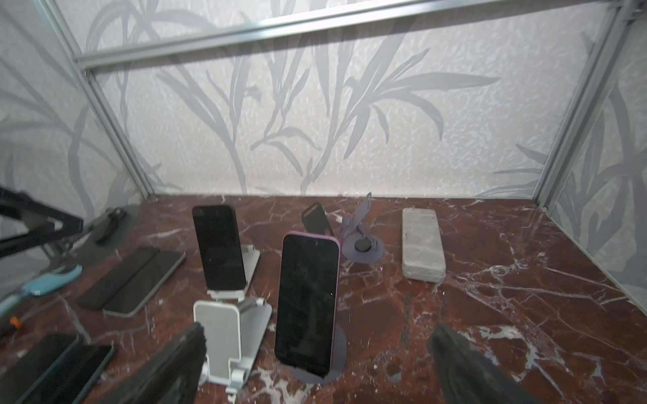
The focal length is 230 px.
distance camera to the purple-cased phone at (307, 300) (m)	0.259
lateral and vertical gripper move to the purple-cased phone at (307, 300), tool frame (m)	left 0.011; down 0.120
